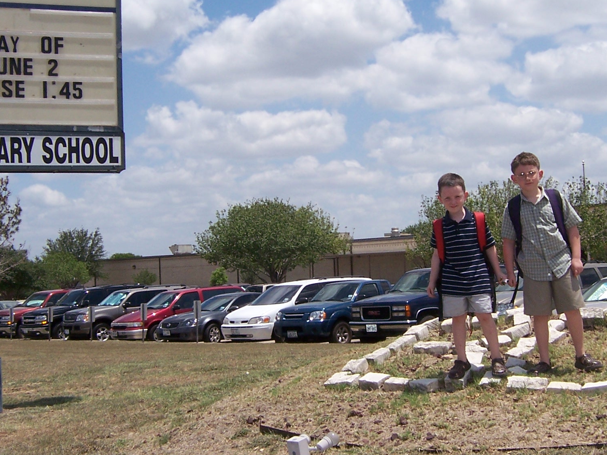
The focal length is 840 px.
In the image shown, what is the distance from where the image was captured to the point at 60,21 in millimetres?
9485

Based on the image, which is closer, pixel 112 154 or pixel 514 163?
pixel 514 163

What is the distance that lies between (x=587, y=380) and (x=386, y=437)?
1.64 metres

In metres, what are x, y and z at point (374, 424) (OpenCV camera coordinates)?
(0.51, 1.40, 6.02)

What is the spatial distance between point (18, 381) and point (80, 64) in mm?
4970

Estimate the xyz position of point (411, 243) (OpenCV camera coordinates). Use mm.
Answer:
(6779, 1007, 52412)

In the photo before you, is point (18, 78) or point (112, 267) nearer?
point (18, 78)

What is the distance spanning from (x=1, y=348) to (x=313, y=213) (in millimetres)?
33314

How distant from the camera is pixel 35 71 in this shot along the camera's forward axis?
9360 millimetres

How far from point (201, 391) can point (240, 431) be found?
109 inches

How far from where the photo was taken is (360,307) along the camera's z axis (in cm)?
1712

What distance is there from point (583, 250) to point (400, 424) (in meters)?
29.6

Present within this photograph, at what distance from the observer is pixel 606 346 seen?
285 inches

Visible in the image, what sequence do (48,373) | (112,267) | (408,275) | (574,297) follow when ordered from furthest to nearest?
(112,267) → (408,275) → (48,373) → (574,297)

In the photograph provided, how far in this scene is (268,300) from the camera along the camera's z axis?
67.4 ft

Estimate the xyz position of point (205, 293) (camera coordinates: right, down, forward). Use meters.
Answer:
(-2.87, 1.94, 24.65)

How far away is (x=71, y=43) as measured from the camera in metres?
9.52

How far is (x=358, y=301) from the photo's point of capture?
17.6 metres

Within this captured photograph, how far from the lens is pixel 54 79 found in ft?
30.9

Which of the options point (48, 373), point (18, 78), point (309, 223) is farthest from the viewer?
point (309, 223)

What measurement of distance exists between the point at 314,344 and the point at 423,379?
35.2 ft

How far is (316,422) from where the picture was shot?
6.25 meters

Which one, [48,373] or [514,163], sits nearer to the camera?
[514,163]
